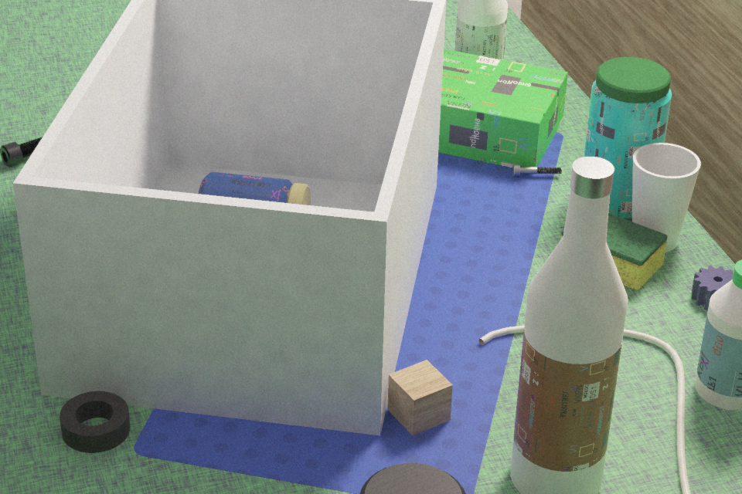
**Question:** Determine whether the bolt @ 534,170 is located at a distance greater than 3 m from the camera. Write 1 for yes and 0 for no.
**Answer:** 0

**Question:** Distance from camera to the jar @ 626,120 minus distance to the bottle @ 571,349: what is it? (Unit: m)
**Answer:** Around 0.37 m, I think.

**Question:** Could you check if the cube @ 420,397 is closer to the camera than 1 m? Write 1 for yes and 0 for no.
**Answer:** 0

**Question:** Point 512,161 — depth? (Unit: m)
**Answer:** About 1.67 m from the camera.

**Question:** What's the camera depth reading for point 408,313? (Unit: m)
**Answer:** It's 1.46 m away.

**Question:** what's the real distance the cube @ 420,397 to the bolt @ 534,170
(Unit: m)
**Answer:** About 0.43 m, straight-line.

